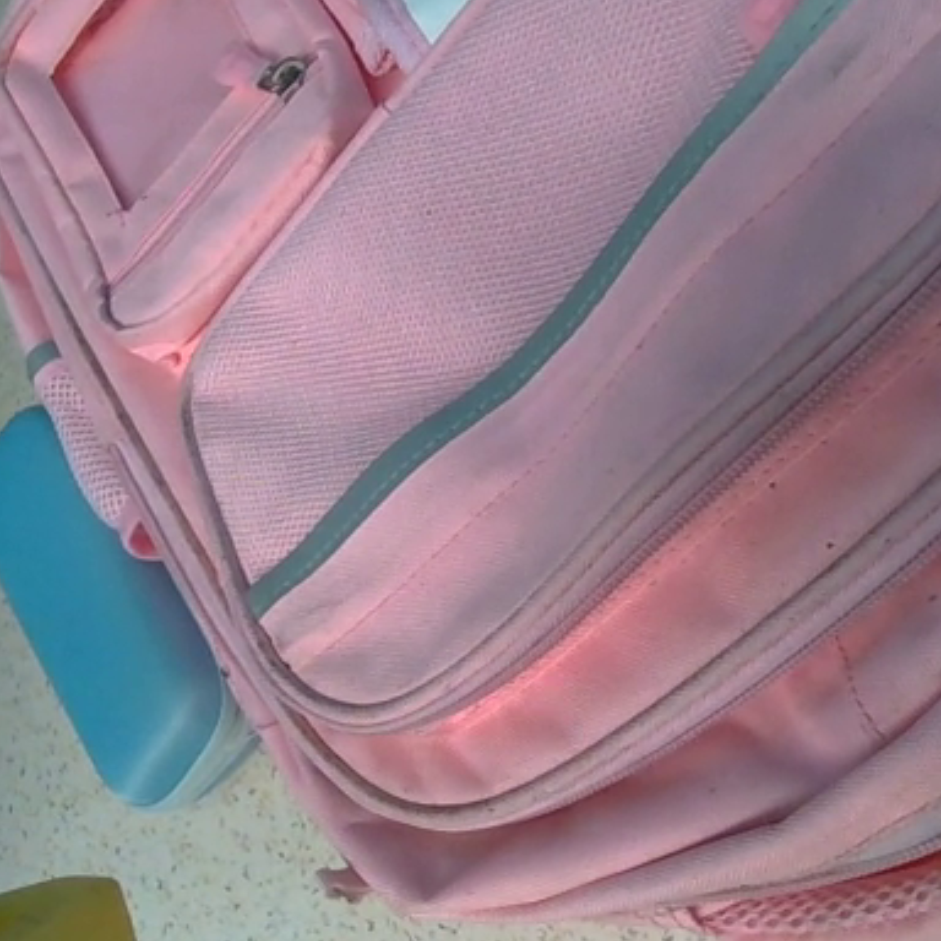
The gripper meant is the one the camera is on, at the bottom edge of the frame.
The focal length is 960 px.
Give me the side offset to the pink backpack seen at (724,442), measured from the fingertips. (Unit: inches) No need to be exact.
To be in line with the pink backpack seen at (724,442), the fingertips should slide 1 inch right.
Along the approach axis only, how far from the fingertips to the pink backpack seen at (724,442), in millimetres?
Along the gripper's pointing direction, the pink backpack seen at (724,442) lies ahead of the fingertips by 97 millimetres.
